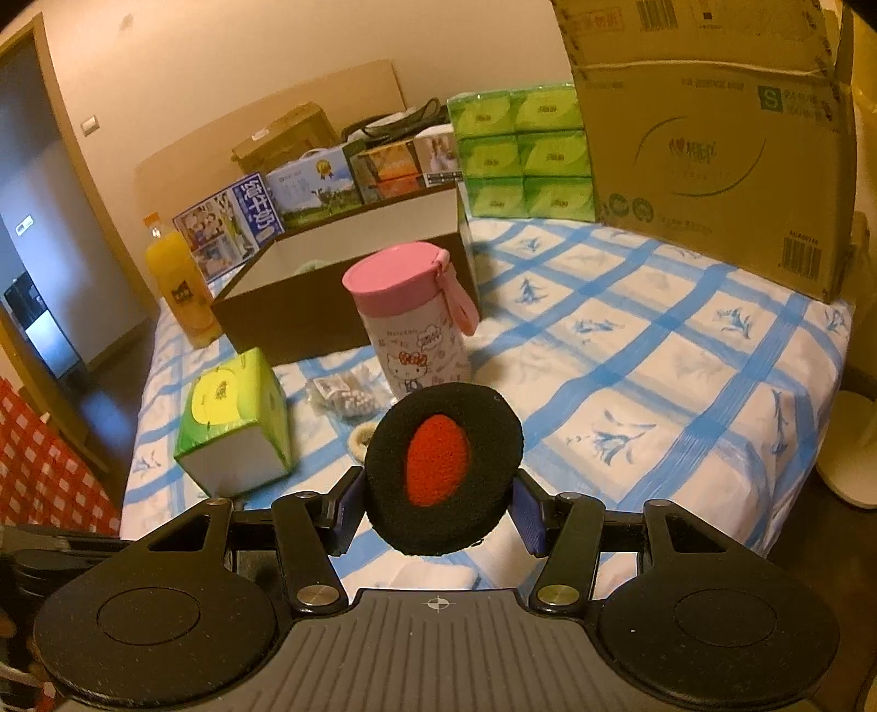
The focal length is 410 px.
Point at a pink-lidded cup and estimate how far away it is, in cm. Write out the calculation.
Position in the image: (415, 310)
Edges: (370, 340), (468, 295)
Size in the image = sqrt((468 - 370)^2 + (340 - 295)^2) = 108 px
Physical size: about 9.6 cm
Depth = focal length * physical size / size in the image = 410 * 9.6 / 108 = 36.4 cm
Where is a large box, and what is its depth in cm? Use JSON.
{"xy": [275, 307], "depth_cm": 47.7}
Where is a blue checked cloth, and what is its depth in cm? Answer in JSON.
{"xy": [653, 369], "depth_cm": 35.0}
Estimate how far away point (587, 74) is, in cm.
44.0
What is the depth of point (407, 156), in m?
0.861
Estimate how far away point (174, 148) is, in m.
1.319
